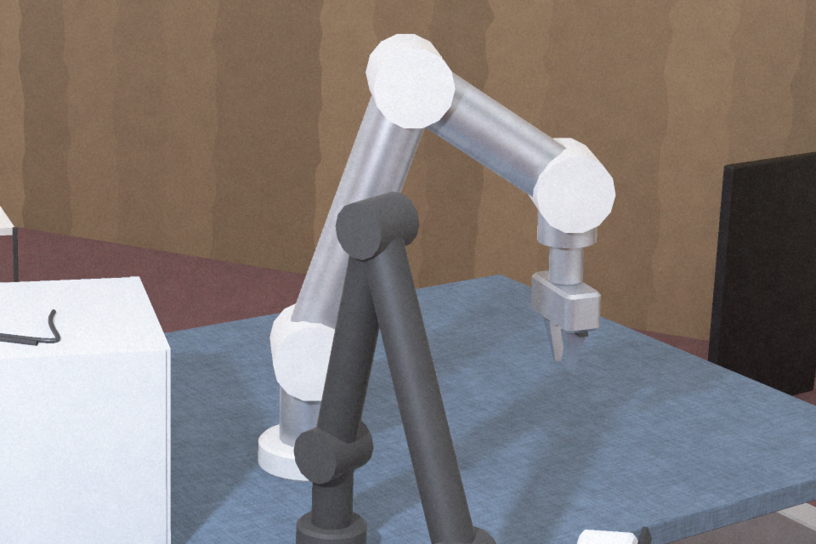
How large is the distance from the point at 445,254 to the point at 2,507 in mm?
3497

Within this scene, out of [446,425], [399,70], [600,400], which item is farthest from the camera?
[600,400]

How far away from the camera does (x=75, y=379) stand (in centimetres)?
202.8

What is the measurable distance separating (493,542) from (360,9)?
3575 mm

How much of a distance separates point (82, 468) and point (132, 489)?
0.060 meters

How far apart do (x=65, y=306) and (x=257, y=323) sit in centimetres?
76.2

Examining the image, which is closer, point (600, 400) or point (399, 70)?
point (399, 70)

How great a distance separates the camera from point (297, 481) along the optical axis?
2.341 metres

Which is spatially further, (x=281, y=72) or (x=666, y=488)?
(x=281, y=72)

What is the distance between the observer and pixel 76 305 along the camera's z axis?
218.2 centimetres

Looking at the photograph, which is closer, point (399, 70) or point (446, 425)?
point (446, 425)

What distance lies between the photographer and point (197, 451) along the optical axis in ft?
7.948

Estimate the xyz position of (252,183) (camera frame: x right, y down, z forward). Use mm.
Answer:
(-463, -264, 5693)

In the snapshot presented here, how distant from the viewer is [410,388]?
6.490ft

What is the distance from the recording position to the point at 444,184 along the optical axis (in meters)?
5.437

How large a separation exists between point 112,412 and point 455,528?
39.0 centimetres

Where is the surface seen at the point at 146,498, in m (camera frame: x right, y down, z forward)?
(-0.284, 0.247, 2.088)

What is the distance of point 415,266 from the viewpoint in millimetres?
5540

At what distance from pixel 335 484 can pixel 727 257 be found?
2605mm

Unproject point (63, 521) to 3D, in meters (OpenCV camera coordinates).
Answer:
(-0.372, 0.269, 2.071)

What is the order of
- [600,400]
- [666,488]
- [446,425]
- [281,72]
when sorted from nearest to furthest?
[446,425]
[666,488]
[600,400]
[281,72]

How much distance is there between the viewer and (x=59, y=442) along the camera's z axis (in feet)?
6.706

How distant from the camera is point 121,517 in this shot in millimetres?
2087
